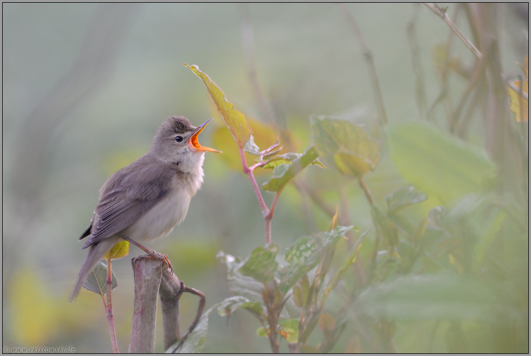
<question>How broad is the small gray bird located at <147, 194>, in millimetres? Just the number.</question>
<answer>42</answer>
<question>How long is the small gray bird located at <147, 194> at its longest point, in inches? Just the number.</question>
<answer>5</answer>
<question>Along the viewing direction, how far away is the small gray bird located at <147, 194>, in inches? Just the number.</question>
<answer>12</answer>
